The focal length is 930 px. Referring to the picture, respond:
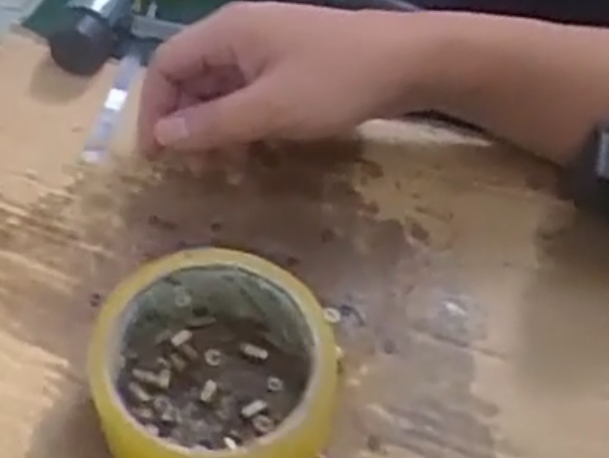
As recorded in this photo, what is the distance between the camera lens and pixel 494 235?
0.45 metres

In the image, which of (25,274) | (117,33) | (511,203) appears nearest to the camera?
(25,274)

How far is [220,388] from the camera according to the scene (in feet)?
1.30

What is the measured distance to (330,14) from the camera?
0.43 metres

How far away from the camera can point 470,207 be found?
1.495 feet

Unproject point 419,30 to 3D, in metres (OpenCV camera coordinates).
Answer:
(0.051, -0.090, 0.430)

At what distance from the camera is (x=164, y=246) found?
0.44 metres

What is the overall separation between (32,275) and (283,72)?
14.7 cm

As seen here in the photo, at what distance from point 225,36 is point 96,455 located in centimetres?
19.1

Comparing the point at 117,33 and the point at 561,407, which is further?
the point at 117,33

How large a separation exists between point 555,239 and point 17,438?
0.25 meters

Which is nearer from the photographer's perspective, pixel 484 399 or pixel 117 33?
pixel 484 399

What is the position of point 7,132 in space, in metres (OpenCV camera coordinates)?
(-0.155, -0.049, 0.471)

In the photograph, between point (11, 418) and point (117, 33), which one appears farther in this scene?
point (117, 33)

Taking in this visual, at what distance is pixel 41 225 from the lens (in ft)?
1.44

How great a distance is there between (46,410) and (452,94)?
0.22 meters

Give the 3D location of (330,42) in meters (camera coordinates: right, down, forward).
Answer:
(0.012, -0.084, 0.426)

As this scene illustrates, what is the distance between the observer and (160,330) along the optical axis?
0.41 metres

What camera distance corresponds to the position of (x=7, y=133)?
470 mm

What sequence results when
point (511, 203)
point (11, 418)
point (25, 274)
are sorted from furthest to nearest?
point (511, 203), point (25, 274), point (11, 418)

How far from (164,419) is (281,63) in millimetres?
162

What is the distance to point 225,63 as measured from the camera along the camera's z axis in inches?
17.07

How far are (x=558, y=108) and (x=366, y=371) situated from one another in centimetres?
14.9
